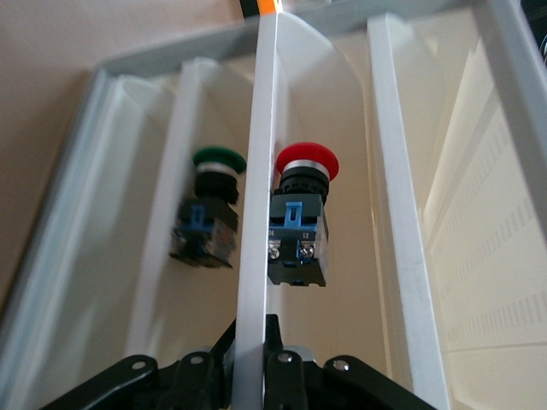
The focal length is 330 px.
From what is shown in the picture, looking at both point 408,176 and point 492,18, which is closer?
point 408,176

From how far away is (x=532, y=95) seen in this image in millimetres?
154

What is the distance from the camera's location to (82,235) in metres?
0.211

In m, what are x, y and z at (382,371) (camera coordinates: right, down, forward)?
(0.103, 0.158, 0.318)

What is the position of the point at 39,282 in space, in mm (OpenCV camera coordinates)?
(-138, 43, 192)

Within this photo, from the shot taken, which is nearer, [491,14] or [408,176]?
[408,176]

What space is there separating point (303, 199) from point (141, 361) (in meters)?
0.100

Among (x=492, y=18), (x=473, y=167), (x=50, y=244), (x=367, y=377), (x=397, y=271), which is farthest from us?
(x=473, y=167)

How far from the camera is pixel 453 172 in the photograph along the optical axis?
0.297m

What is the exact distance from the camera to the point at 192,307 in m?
0.210

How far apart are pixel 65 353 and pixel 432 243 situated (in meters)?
0.388

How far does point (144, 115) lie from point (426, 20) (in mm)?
221

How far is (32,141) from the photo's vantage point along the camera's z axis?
0.688 ft

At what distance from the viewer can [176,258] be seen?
0.197 metres

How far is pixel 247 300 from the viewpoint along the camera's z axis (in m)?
0.139

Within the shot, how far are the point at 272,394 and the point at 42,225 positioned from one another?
19.0 centimetres

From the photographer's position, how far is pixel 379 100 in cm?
18.2

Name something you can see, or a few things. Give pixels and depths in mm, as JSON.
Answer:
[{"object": "drawer", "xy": [256, 171], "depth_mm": 169}]
